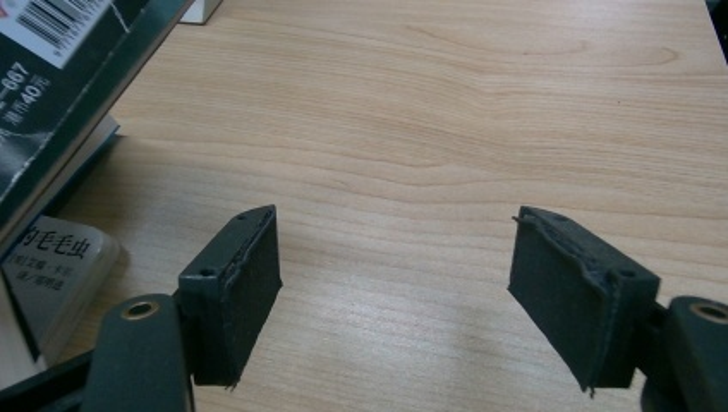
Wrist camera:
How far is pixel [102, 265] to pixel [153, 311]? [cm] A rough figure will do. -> About 11 centimetres
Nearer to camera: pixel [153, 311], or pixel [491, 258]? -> Pixel [153, 311]
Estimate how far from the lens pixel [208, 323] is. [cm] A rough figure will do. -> About 7 centimetres
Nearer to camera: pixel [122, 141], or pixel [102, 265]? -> Pixel [102, 265]
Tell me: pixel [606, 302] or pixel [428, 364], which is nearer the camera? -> Pixel [606, 302]
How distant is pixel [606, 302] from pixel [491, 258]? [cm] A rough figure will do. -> About 8 centimetres
